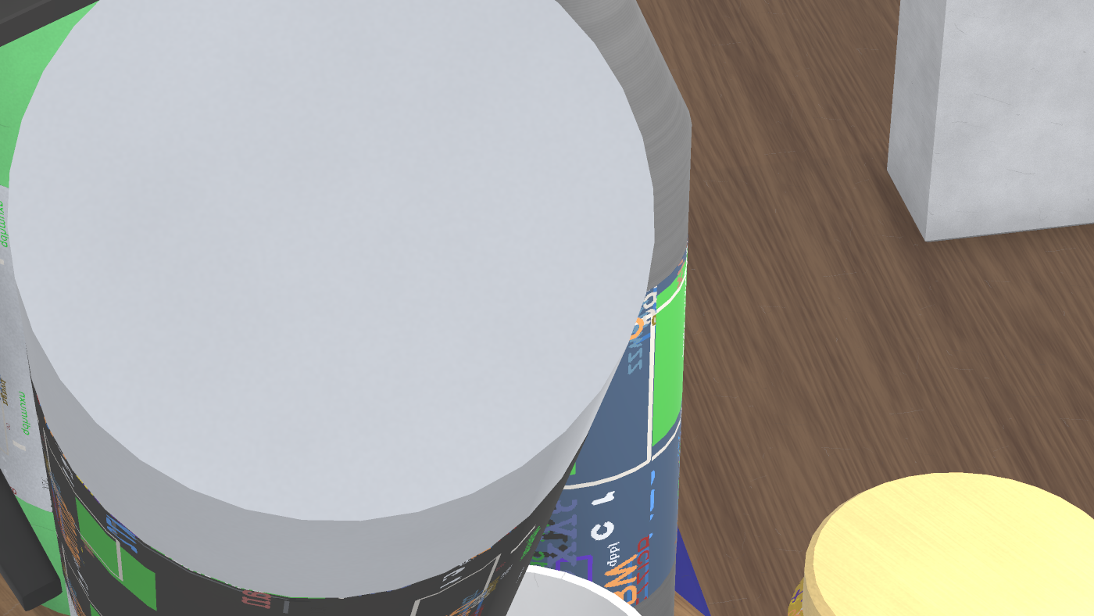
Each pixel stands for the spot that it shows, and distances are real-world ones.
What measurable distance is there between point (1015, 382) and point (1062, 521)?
146.4cm

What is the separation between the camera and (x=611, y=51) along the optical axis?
80.5 centimetres

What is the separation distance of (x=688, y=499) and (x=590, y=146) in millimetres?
1734

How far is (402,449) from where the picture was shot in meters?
0.358

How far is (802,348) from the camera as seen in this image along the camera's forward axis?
88.18 inches

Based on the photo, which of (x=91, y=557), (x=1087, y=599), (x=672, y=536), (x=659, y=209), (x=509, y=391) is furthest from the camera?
(x=672, y=536)

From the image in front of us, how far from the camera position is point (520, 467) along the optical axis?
359 mm

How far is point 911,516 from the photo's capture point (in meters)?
0.759

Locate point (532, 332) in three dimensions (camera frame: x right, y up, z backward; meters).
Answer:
(-0.002, -0.003, -0.364)

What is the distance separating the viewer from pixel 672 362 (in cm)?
86.4

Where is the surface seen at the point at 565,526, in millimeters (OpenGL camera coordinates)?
(5, -61, -870)

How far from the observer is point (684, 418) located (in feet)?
7.123

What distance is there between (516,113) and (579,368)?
32 mm

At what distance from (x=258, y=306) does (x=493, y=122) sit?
0.036 meters

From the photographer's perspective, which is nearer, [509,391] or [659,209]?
[509,391]

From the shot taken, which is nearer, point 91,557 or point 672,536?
point 91,557

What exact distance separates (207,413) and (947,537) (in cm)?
42.1

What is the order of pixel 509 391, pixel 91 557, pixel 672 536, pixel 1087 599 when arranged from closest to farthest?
pixel 509 391 → pixel 91 557 → pixel 1087 599 → pixel 672 536

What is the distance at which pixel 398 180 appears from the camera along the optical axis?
0.368m

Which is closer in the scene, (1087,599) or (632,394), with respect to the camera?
(1087,599)

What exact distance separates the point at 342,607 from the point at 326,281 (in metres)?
0.053

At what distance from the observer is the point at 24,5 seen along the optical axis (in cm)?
52.5

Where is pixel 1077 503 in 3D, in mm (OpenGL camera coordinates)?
(357, -132, -2095)
